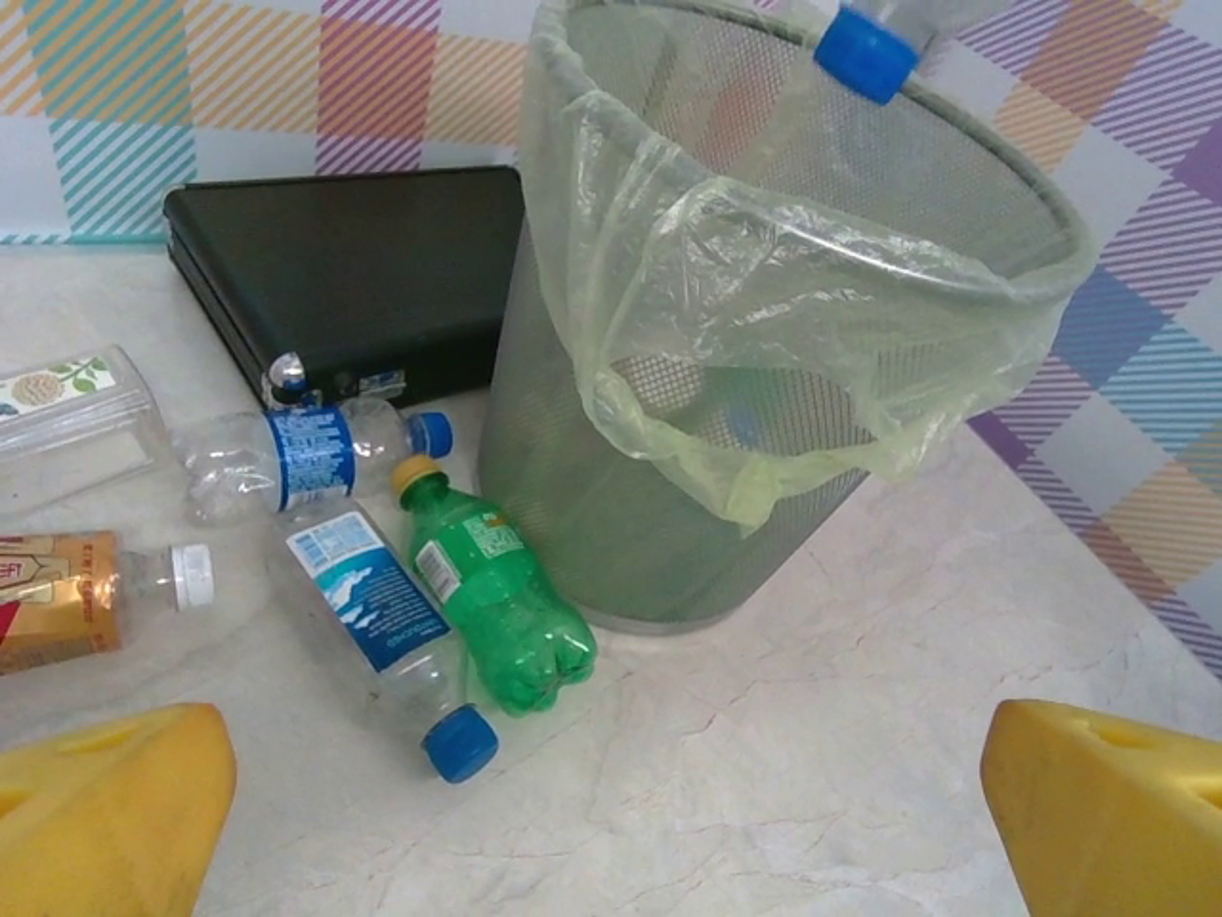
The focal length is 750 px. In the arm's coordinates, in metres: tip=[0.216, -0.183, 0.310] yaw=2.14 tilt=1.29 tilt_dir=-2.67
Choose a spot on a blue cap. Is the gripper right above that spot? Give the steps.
Blue cap: at (860, 52)
Going straight down, the gripper lands: below the image
Error right in the image ≈ 0.069 m
Error up in the image ≈ 0.214 m
Image right, in the arm's axes = (cos(yaw), sin(yaw)) = (cos(2.14), sin(2.14)) = (-0.539, 0.842)
Image up, in the arm's axes = (-sin(yaw), cos(yaw)) = (-0.842, -0.539)
Move = error right × image right + error up × image up = 0.069 × (-0.539, 0.842) + 0.214 × (-0.842, -0.539) = (-0.217, -0.057) m
Goal = tip + move = (0.216, -0.183) + (-0.217, -0.057) = (-0.001, -0.240) m
Distance to move = √((-0.217)² + (-0.057)²) = 0.224 m
Lined up (within 0.02 m)? 0.224 ≥ 0.02, so no
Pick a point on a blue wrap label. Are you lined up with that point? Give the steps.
Blue wrap label: at (388, 616)
Going straight down, the gripper lands: below the image
Error right in the image ≈ -0.031 m
Error up in the image ≈ 0.165 m
Image right, in the arm's axes = (cos(yaw), sin(yaw)) = (cos(2.14), sin(2.14)) = (-0.539, 0.842)
Image up, in the arm's axes = (-sin(yaw), cos(yaw)) = (-0.842, -0.539)
Move = error right × image right + error up × image up = -0.031 × (-0.539, 0.842) + 0.165 × (-0.842, -0.539) = (-0.122, -0.115) m
Goal = tip + move = (0.216, -0.183) + (-0.122, -0.115) = (0.094, -0.298) m
Distance to move = √((-0.122)² + (-0.115)²) = 0.168 m
Lined up (within 0.02 m)? 0.168 ≥ 0.02, so no
